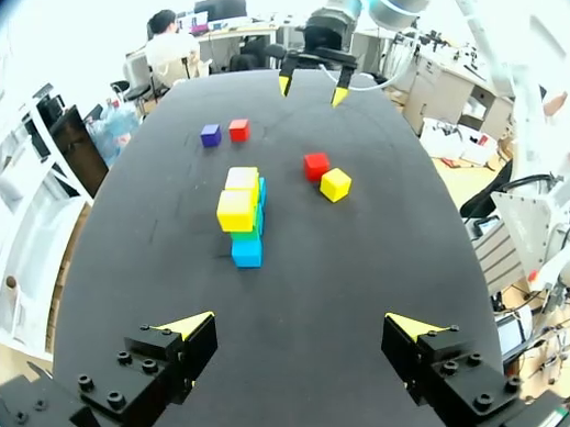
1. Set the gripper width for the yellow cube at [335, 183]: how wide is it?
~4.3 cm
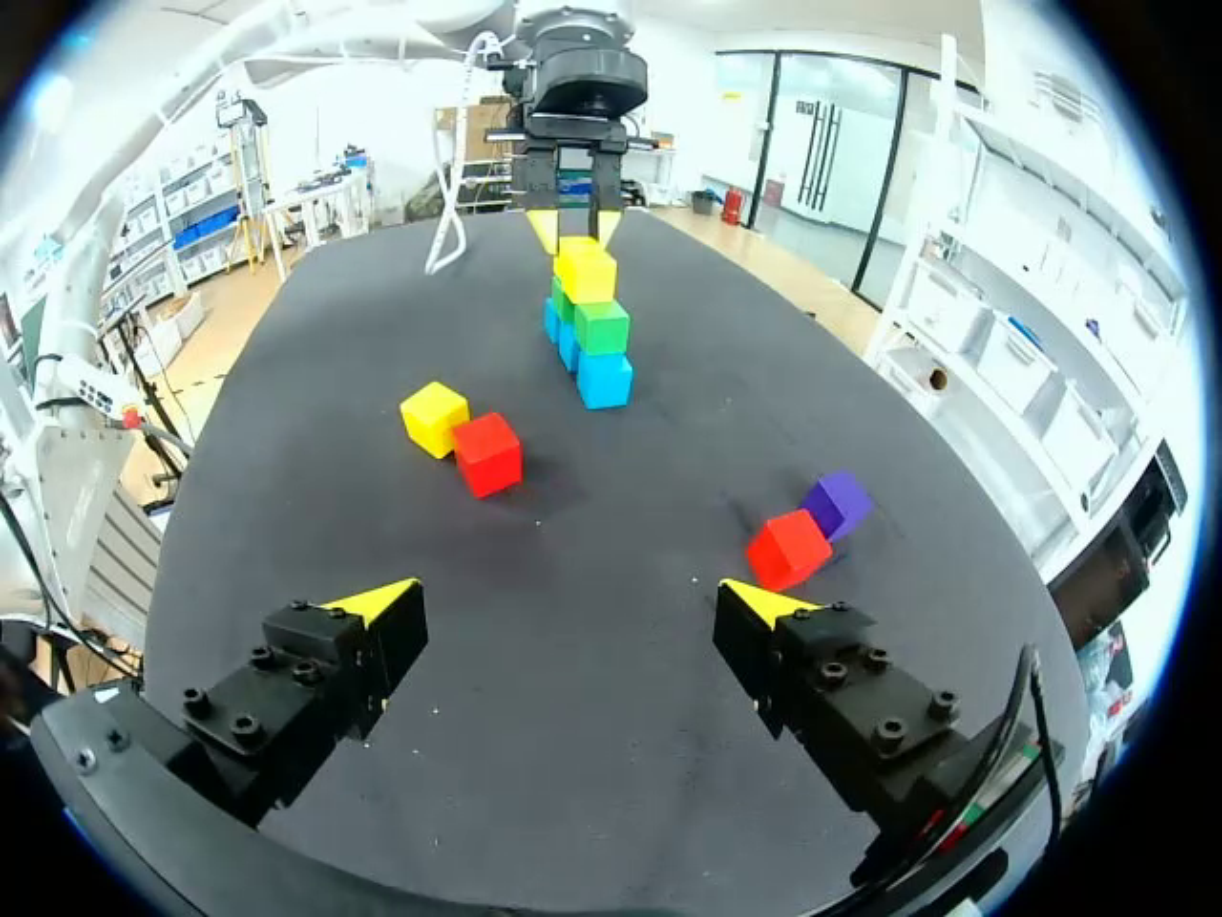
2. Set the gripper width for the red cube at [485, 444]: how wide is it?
~3.4 cm
